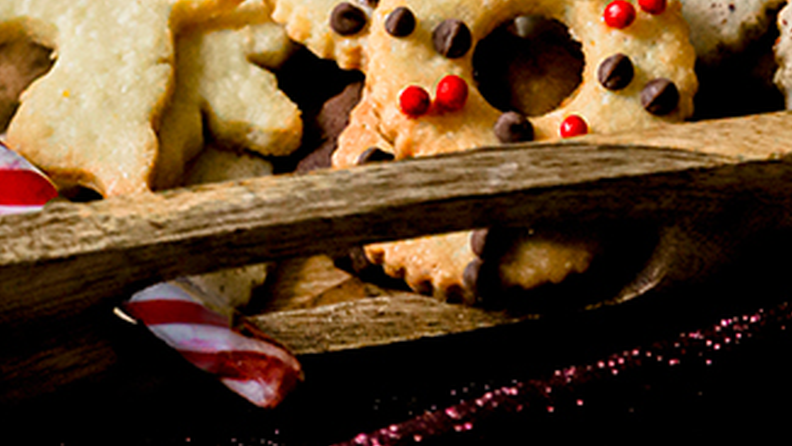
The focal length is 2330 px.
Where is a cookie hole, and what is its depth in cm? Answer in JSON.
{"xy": [527, 67], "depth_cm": 41.3}
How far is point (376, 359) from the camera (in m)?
0.377
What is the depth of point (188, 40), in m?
0.422
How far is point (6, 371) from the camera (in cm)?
35.4
